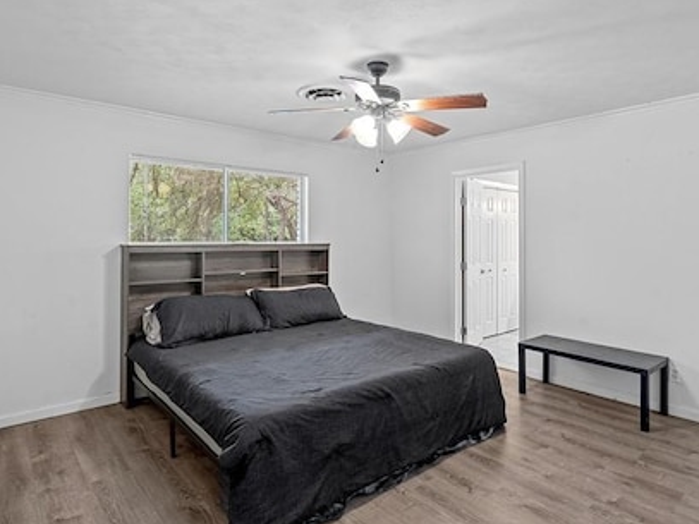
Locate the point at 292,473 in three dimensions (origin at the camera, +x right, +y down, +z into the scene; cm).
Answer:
(-27, 100, 239)

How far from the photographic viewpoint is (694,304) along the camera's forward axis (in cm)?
370

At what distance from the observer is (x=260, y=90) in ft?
11.5

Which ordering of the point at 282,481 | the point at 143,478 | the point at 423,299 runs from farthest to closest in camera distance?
the point at 423,299 > the point at 143,478 > the point at 282,481

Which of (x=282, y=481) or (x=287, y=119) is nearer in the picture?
(x=282, y=481)

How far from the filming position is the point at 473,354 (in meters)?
3.48

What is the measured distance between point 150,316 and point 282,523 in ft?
7.16

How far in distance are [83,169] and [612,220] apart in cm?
438

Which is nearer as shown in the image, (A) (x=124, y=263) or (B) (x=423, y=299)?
(A) (x=124, y=263)

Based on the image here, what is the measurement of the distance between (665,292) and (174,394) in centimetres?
369

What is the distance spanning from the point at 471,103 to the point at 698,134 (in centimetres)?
215

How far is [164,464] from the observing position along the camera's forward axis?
10.2 feet

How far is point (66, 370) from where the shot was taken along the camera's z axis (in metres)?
3.89

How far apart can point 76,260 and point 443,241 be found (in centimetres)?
367

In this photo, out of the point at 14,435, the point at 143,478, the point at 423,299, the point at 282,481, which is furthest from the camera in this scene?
the point at 423,299

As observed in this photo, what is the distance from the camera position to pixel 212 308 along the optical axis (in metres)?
4.03

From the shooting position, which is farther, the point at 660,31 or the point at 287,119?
the point at 287,119

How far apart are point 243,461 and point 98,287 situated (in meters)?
2.43

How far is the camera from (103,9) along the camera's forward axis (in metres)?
2.25

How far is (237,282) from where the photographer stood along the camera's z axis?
476cm

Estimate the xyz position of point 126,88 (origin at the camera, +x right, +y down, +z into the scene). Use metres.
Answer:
(-1.61, -1.26, 3.48)

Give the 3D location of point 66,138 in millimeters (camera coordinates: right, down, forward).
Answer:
(-2194, -966, 3778)

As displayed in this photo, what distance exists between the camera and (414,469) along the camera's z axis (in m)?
3.03
